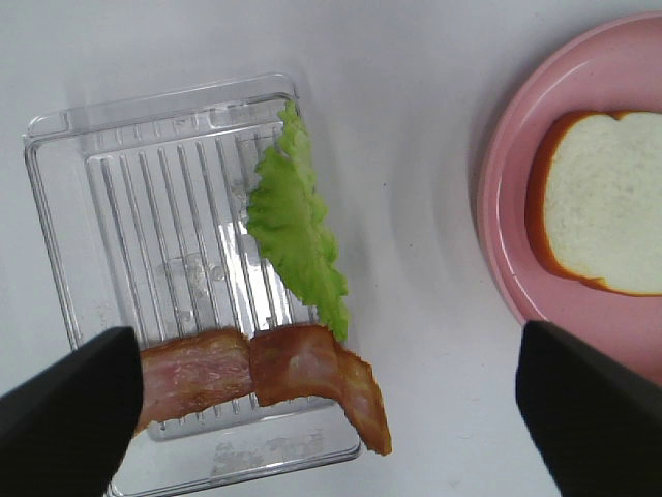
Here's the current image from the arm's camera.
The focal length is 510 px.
Query: Is the tray near (143, 180) positioned to the left or right of the gripper in this frame?
Result: The answer is left.
Query: Estimate the distance between the fingertips and the bread near (594, 191). A rough figure will do.
Result: The bread near (594, 191) is 22 cm away.
Query: How much reach is still needed along the approach axis to get level with the tray near (143, 180)? A rough figure will do.
Result: 19 cm along the approach axis.
